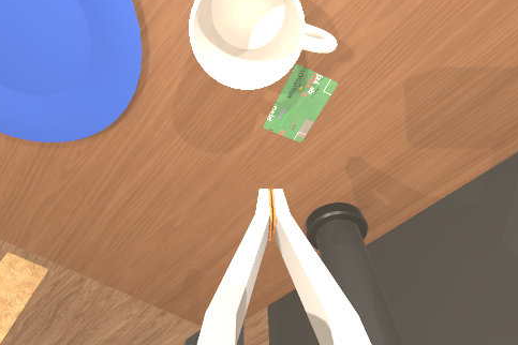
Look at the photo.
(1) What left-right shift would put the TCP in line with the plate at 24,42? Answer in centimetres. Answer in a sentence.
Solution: That's 24.6 centimeters left.
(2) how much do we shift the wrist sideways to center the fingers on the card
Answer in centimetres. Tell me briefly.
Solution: 4.7 centimeters right, roughly.
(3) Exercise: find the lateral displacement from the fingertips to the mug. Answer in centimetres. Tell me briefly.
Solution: About 1.0 centimeters left.
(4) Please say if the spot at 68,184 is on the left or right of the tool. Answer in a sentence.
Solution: It's left for the spot at 68,184.
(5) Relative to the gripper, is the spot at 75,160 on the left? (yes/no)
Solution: yes
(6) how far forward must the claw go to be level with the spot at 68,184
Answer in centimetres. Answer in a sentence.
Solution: That'd be 22.0 centimeters.
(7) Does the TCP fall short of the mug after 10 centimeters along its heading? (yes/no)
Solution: yes
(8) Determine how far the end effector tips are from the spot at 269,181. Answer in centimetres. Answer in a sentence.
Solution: I estimate 27.4 centimeters.
